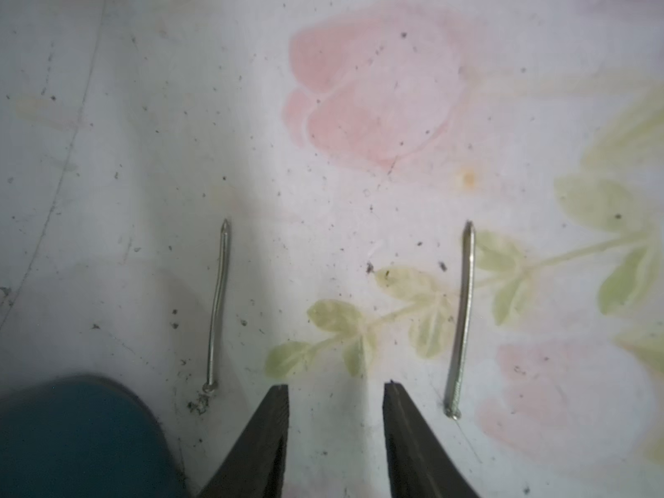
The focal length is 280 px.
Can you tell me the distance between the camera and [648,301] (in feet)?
0.34

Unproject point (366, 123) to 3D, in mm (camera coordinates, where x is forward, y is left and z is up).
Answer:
(106, -13, 45)

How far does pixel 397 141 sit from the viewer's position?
10.6 cm

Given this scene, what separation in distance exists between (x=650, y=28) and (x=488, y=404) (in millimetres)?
137

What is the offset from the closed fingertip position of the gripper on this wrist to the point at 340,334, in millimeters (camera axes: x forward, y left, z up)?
(26, -2, 14)

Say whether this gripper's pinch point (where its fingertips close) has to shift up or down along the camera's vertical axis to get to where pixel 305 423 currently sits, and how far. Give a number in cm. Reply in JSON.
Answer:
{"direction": "down", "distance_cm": 2.7}

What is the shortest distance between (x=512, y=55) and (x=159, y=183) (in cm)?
14.6

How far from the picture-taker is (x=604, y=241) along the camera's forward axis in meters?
0.10

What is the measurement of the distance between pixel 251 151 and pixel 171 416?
0.420ft

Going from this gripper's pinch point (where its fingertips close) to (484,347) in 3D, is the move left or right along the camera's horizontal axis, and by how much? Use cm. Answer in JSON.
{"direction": "right", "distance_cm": 6.1}

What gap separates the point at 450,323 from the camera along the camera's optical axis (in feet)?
0.38

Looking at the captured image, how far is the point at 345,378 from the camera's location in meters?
0.12

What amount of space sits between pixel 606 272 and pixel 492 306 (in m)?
0.04

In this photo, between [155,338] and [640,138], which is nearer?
[640,138]

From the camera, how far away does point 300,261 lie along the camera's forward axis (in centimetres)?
11.9

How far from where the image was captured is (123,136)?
4.78 inches

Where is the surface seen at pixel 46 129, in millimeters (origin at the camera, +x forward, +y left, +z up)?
(126, 129, 51)

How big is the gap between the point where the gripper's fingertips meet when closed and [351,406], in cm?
3.6

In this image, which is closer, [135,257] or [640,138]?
[640,138]

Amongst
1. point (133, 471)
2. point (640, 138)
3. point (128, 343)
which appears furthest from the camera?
point (128, 343)

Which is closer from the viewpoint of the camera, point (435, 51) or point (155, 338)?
point (435, 51)

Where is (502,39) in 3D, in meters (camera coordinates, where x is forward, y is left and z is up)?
(0.095, -0.059, 0.068)

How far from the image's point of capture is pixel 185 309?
0.13 metres

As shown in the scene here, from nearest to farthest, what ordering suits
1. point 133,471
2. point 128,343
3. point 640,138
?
point 640,138
point 133,471
point 128,343

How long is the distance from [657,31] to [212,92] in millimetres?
157

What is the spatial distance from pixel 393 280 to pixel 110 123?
5.39 inches

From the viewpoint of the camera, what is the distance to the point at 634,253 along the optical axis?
3.95 inches
